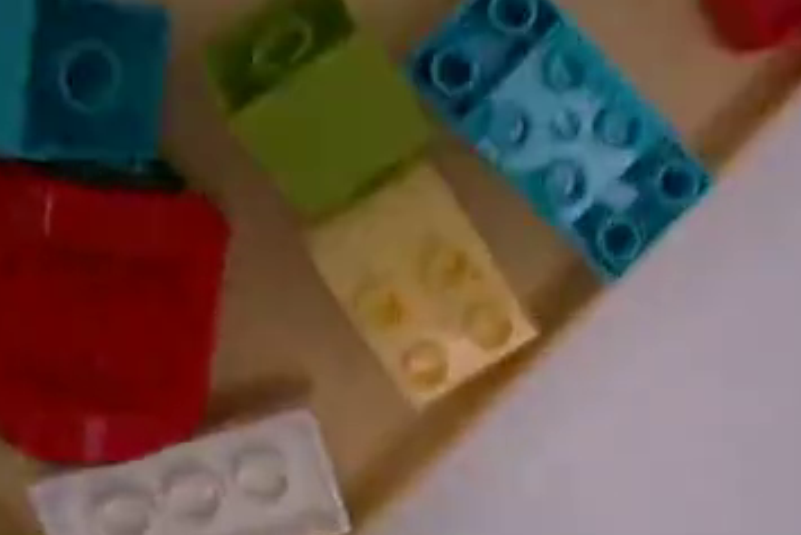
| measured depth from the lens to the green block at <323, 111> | 16.7 cm |
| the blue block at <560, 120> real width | 3.2 cm |
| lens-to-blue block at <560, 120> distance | 17.8 cm |
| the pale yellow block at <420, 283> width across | 3.3 cm |
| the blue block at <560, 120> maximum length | 6.3 cm |
